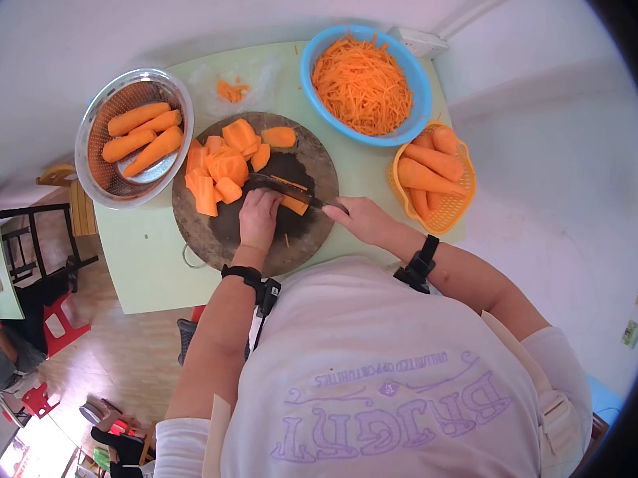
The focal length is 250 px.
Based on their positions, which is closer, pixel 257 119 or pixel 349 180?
pixel 257 119

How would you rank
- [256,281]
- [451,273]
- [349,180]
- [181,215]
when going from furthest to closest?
[349,180]
[181,215]
[256,281]
[451,273]

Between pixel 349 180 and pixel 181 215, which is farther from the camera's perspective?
pixel 349 180

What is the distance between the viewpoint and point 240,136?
0.428m

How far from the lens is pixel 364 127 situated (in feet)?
1.557

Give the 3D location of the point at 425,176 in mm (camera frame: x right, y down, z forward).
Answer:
(228, -128, 469)

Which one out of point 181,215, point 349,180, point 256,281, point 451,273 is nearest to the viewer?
point 451,273

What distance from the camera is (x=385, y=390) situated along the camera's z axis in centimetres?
15.9

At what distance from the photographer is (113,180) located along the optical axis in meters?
0.391

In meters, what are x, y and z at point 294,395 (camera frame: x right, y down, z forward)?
(-0.015, 0.122, 0.162)

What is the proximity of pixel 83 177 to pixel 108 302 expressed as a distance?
1.256 m

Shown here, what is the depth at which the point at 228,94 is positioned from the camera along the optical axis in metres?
0.439

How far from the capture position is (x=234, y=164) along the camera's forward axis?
40.4cm

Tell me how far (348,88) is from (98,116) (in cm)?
54.8

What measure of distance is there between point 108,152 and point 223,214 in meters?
0.318

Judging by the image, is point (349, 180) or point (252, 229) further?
point (349, 180)

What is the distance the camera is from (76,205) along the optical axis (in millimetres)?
710

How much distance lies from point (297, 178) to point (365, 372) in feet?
1.265

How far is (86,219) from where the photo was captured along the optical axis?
74.6 cm

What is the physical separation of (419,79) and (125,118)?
2.189 feet

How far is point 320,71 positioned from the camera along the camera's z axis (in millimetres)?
425

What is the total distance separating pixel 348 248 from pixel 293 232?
0.434ft

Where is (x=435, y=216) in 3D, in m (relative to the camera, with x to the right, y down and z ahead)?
(0.296, -0.054, 0.568)
